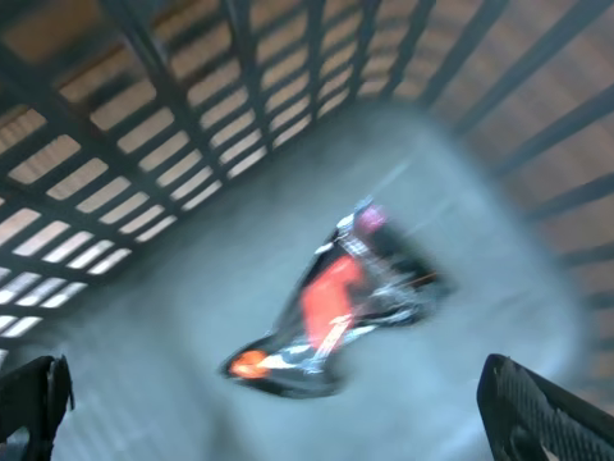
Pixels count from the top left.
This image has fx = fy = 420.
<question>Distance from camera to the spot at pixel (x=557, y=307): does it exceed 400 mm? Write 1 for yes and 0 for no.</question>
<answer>0</answer>
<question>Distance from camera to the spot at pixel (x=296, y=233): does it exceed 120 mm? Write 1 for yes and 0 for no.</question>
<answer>1</answer>
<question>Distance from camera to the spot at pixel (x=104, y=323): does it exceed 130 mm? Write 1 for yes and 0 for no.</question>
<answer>1</answer>
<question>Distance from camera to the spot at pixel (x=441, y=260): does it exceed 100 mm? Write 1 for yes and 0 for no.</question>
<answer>1</answer>
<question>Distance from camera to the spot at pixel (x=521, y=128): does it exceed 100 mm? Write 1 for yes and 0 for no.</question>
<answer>1</answer>
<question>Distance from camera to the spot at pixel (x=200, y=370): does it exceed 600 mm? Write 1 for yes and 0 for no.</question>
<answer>0</answer>
